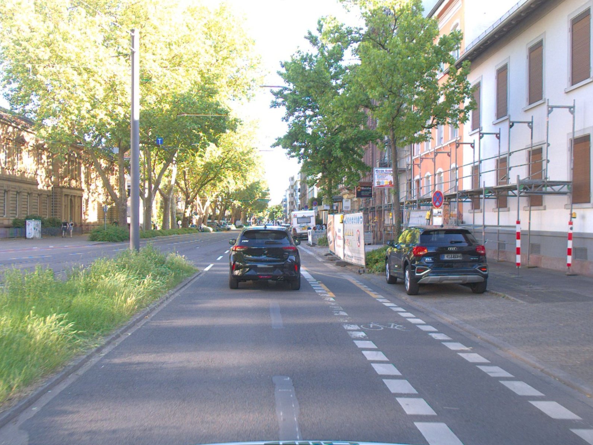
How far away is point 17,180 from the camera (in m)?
56.1

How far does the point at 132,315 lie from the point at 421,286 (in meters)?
6.95

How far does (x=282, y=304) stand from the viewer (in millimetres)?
11470

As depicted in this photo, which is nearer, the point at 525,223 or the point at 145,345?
the point at 145,345

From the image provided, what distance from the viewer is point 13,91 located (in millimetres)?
47128

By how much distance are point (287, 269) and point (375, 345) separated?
5.66 meters

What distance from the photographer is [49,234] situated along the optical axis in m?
55.3

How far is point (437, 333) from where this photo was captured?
8852 millimetres

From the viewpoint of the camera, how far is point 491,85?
23604 mm

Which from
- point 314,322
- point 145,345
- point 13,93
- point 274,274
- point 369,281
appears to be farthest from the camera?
point 13,93

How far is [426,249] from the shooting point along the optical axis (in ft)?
43.9

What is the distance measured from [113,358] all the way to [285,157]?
36.2 meters

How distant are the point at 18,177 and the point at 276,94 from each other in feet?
99.9

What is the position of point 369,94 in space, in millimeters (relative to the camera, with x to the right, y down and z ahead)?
(2154, -3591, 17693)

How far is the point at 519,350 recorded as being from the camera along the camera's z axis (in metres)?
7.72

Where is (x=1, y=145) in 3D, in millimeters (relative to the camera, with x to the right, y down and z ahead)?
(-26542, -6560, 53076)

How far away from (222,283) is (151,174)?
51.6m

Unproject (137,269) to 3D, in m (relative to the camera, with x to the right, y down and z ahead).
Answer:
(-3.32, 0.93, 12.43)

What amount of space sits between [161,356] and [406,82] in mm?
14133

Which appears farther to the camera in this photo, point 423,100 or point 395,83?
point 423,100

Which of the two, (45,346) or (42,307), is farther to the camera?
(42,307)

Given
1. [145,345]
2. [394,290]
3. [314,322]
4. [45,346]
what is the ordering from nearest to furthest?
[45,346]
[145,345]
[314,322]
[394,290]

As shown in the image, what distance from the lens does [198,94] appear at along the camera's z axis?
51.1 m
